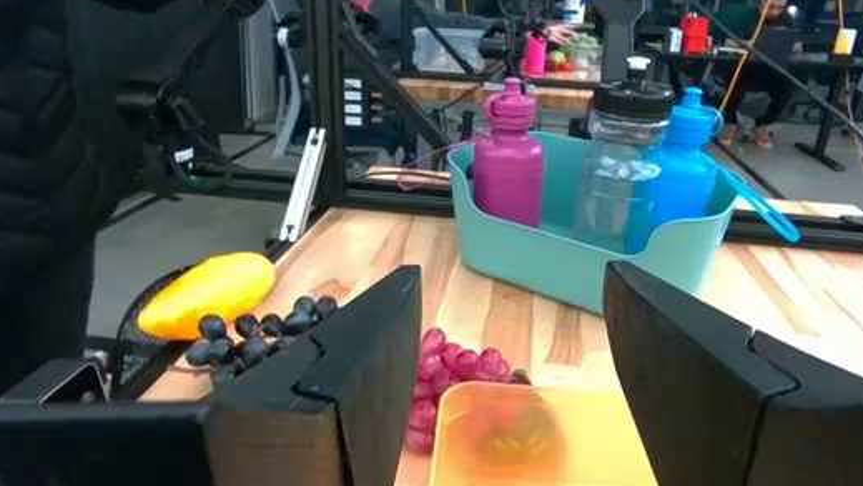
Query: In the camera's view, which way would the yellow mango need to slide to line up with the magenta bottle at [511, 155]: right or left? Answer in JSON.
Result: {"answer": "right"}
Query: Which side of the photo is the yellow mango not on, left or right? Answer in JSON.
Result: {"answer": "right"}
